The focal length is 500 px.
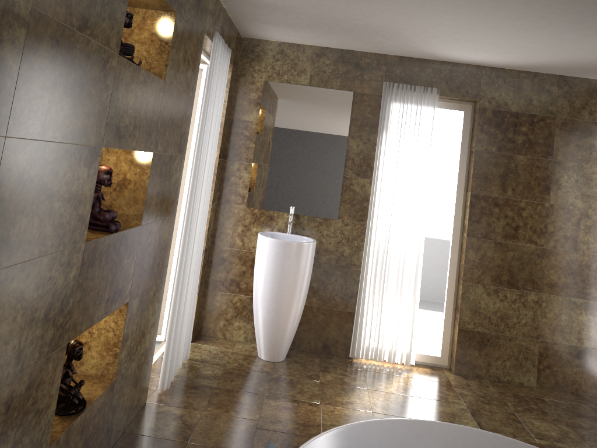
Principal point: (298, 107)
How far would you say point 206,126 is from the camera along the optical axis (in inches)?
131

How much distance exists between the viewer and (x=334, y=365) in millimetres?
3833

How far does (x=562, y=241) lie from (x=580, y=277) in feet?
1.02

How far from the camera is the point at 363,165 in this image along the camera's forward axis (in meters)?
4.20

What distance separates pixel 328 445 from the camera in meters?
2.39

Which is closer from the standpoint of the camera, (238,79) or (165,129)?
(165,129)

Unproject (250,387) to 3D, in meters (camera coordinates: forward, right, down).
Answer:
(3.28, -0.31, 1.81)

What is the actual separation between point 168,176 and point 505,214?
278 cm

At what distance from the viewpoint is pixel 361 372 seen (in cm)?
377

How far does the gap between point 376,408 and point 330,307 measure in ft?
3.10

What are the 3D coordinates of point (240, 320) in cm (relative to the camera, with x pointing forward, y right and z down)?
(410, -47, 173)

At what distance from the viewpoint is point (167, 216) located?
9.38 feet

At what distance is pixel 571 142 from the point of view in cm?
415

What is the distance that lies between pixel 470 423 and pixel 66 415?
2.45m

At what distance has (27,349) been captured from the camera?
5.12 feet

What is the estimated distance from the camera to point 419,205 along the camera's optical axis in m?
4.14

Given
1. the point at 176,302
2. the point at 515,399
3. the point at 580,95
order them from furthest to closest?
1. the point at 580,95
2. the point at 515,399
3. the point at 176,302

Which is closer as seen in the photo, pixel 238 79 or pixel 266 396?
pixel 266 396

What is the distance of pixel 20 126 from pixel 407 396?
3.21 metres

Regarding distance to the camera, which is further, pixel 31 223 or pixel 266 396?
pixel 266 396

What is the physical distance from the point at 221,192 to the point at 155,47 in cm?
197

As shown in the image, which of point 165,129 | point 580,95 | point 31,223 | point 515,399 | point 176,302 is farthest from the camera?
point 580,95

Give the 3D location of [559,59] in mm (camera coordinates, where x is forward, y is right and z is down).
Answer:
(3775, 1954, -361)
